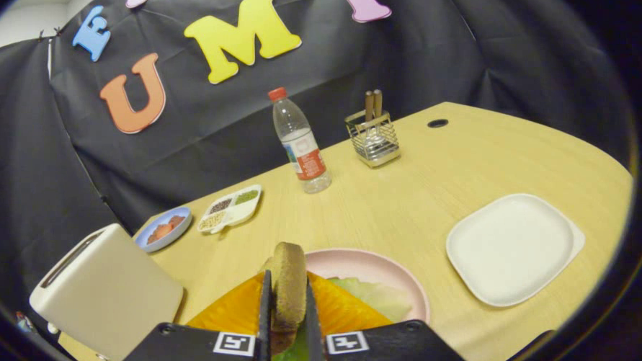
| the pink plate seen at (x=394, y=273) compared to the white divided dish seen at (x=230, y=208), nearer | The pink plate. |
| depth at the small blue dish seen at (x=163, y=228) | 19 inches. |
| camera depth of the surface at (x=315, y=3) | 24 inches. |
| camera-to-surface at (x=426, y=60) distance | 29 inches. |
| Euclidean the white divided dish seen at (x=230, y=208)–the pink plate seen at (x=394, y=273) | 17 inches. |
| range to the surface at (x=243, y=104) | 29 inches. |
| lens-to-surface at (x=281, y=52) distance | 27 inches. |
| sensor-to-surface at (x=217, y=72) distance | 27 inches. |
